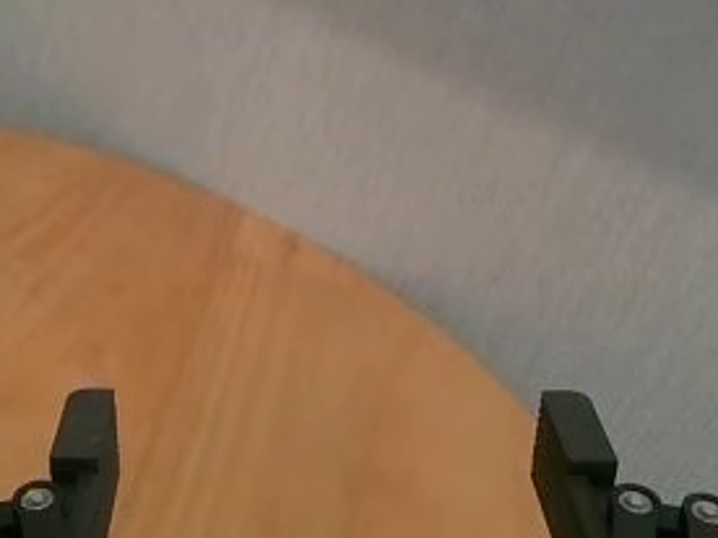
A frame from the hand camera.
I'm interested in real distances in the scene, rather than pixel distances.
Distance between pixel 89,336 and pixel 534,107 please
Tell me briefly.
Estimated: 22.9cm.

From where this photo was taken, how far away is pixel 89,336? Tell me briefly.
Depth: 44.1cm.

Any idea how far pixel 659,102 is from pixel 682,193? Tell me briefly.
4.4cm or so.

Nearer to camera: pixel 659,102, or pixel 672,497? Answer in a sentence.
Pixel 659,102 is closer to the camera.

